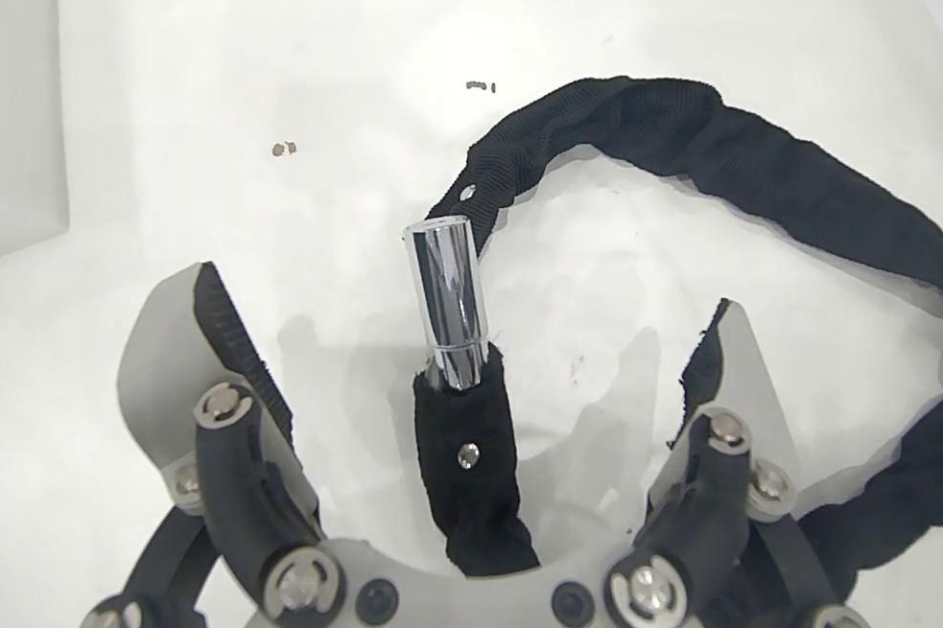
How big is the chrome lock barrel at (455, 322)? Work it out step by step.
Real span ~ 4.3 cm
Edge pixels: (434, 218), (468, 387)
Span in pixels = sqrt((468 - 434)**2 + (387 - 218)**2) = 172 px
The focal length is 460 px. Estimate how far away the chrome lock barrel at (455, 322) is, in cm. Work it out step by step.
Distance = focal length * real span / span in pixels = 460 * 4.3 / 172 = 11.5 cm
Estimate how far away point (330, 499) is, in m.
0.144
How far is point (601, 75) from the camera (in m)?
0.180
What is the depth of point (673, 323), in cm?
15.6
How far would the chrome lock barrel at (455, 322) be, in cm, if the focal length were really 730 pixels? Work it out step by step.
Distance = focal length * real span / span in pixels = 730 * 4.3 / 172 = 18.2 cm
